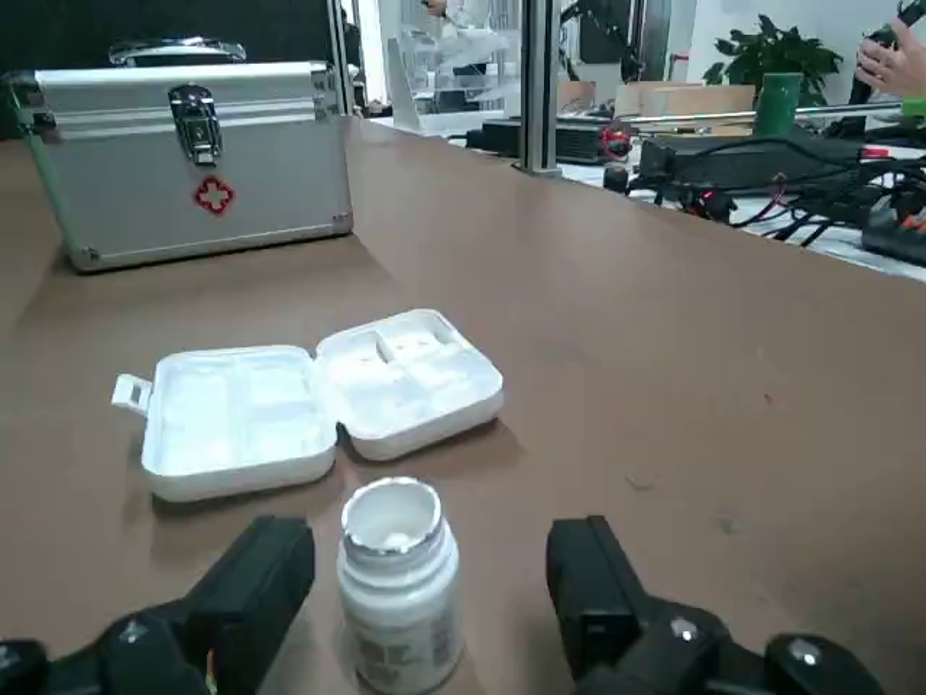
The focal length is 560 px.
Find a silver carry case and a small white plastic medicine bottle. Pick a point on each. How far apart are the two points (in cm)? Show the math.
Silver carry case: pixel (184, 159), depth ≈ 47.3 cm
Small white plastic medicine bottle: pixel (397, 553), depth ≈ 13.5 cm
Difference across the image ≈ 30.9 cm
Depth difference = 47.3 − 13.5 = 33.8 cm
Distance = √(difference across the image² + depth difference²) = √(30.9² + 33.8²) = 45.8 cm
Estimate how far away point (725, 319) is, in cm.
36.7
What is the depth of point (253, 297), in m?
0.429
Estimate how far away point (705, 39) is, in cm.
412.9
